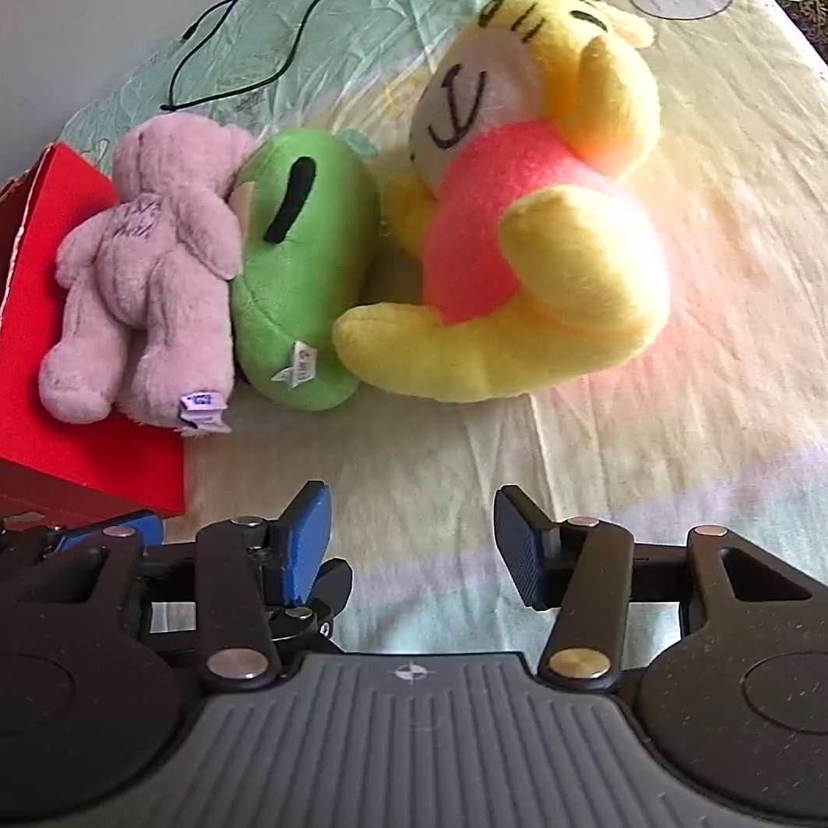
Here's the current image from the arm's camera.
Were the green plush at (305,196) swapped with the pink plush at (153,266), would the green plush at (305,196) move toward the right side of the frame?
No
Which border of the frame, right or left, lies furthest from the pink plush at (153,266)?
Right
